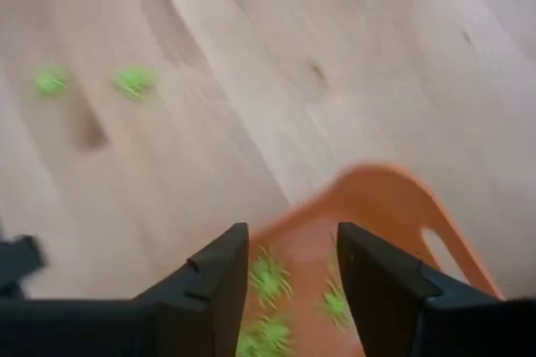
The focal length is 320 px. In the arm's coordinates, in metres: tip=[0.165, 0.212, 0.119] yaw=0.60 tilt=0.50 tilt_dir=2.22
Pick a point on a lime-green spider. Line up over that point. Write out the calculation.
Lime-green spider: pixel (134, 80)
Where the gripper would land: (276, 230)
Error right in the image ≈ -0.116 m
Error up in the image ≈ 0.121 m
Image right, in the arm's axes = (cos(yaw), sin(yaw)) = (cos(0.60), sin(0.60)) = (0.825, 0.565)
Image up, in the arm's axes = (-sin(yaw), cos(yaw)) = (-0.565, 0.825)
Move = error right · image right + error up · image up = -0.116 · (0.825, 0.565) + 0.121 · (-0.565, 0.825) = (-0.164, 0.034) m
New position = tip + move = (0.165, 0.212) + (-0.164, 0.034) = (0.001, 0.246) m
Distance to move = √((-0.164)² + 0.034²) = 0.167 m
Lined up before moving (within 0.02 m)? 0.167 ≥ 0.02, so no
